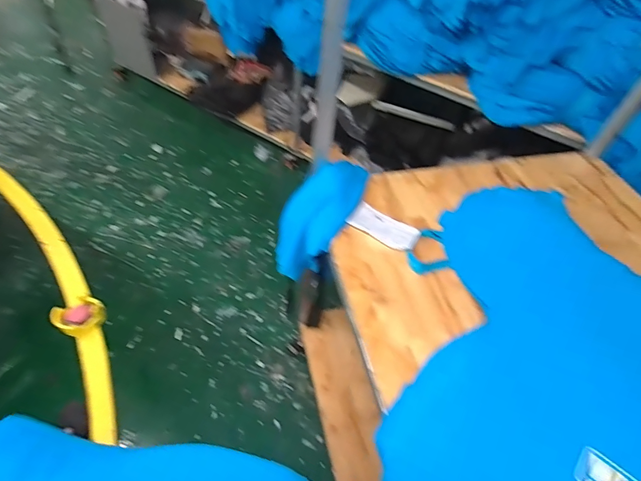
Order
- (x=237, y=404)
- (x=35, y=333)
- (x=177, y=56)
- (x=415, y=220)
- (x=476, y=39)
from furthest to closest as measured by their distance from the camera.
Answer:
(x=177, y=56) → (x=35, y=333) → (x=237, y=404) → (x=476, y=39) → (x=415, y=220)

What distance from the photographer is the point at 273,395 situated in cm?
134.8

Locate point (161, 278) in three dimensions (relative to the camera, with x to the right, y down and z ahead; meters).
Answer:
(-0.672, 0.160, 1.600)

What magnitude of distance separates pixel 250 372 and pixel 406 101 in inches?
62.40

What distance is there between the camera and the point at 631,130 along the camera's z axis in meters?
1.072

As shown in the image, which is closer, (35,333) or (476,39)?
(476,39)

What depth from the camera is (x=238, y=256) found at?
1717 mm

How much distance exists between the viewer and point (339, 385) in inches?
48.21

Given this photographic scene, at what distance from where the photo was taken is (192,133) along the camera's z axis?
7.200 ft

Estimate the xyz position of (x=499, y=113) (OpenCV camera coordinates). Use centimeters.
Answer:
(60.4, -42.7, 127.9)

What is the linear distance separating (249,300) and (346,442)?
0.674 m

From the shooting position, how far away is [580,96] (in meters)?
1.145

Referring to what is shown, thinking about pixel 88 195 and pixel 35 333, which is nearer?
pixel 35 333

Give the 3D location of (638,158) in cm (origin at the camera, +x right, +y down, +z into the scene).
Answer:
(90.7, -23.3, 108.4)

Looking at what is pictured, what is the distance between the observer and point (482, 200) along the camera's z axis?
0.862 metres

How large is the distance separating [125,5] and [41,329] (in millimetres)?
1887

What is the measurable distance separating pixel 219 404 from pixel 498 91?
4.606ft

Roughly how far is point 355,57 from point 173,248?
1.317m

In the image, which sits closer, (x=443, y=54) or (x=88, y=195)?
(x=443, y=54)

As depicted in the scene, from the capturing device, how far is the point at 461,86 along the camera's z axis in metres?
1.327

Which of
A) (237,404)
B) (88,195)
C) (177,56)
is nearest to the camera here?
(237,404)

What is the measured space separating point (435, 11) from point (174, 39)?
6.237 feet

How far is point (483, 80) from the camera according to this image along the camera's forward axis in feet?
4.146
